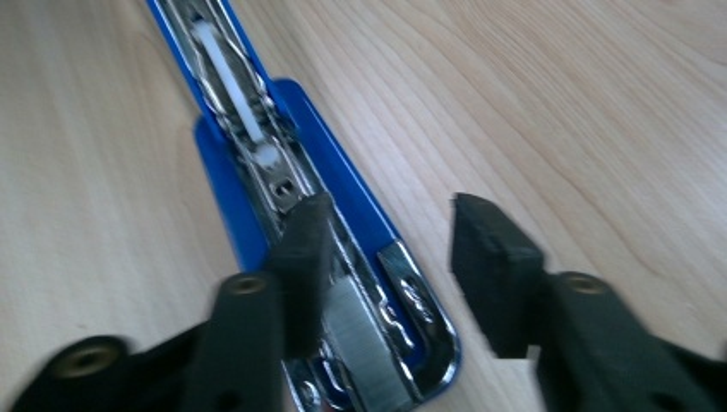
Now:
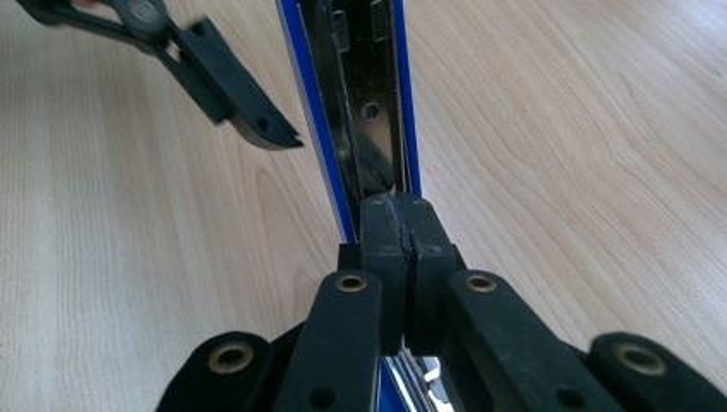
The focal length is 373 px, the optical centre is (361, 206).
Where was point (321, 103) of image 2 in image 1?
moved
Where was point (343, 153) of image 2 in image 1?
moved
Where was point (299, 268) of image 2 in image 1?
[182, 126]
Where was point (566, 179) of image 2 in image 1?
[469, 0]
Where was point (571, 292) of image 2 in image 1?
[469, 112]
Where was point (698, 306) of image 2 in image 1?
[603, 109]
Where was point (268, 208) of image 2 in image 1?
[149, 73]
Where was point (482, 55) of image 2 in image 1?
out of view
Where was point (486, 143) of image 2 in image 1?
out of view
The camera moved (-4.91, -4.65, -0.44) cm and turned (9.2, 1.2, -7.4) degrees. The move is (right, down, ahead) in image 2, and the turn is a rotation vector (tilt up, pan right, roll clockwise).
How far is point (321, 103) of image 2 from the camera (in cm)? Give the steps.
Match in image 1: it moved, so can't triangulate
Estimated depth: about 9.1 cm
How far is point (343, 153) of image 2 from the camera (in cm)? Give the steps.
Match in image 1: it moved, so can't triangulate
Estimated depth: about 9.6 cm
